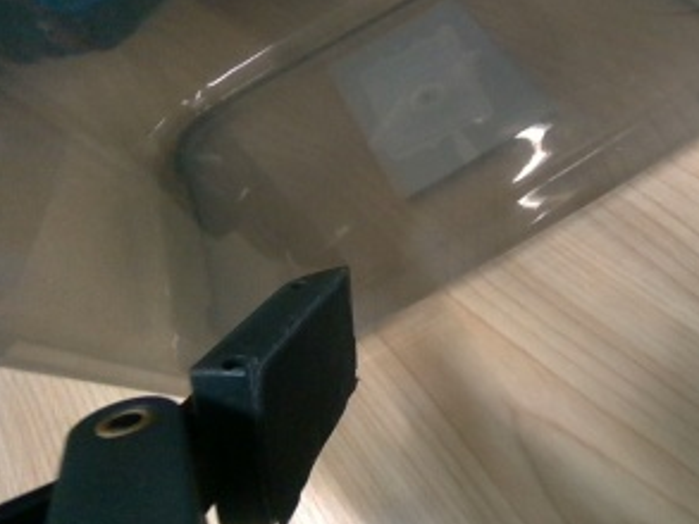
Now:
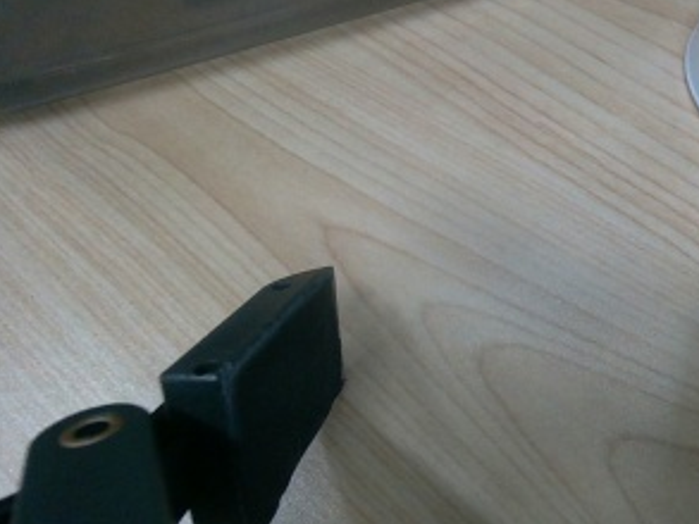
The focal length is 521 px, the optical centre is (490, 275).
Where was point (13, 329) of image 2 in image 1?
hidden
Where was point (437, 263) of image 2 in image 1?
[636, 470]
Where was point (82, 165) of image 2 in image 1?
hidden
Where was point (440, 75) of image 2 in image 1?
[631, 221]
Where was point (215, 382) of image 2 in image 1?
on the gripper
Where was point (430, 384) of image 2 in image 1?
out of view
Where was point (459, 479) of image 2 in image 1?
out of view
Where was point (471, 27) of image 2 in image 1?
[664, 157]
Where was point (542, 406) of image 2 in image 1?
out of view
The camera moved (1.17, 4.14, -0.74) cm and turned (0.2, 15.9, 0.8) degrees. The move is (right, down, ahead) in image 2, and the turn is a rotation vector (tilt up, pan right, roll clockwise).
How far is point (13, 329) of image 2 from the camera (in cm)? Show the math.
In image 1: hidden, so can't triangulate
Depth by eye ≈ 10.7 cm
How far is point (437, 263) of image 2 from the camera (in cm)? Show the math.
In image 1: (636, 470)
Lens distortion: small
Corrected for the turn = (636, 470) rotated by (-0.2, -15.9, -0.8) degrees = (490, 464)
Parallax in y = 464 − 263 = 201 px
Pixels from centre = 464 − 275 = 189 px
Depth = (focal length × move down − pixels from centre × move ahead) / parallax = (521 × 4.14 − 189 × (-0.74)) / 201 = (2156.94 − (-139.86)) / 201 = 2296.8 / 201 = 11.4 cm
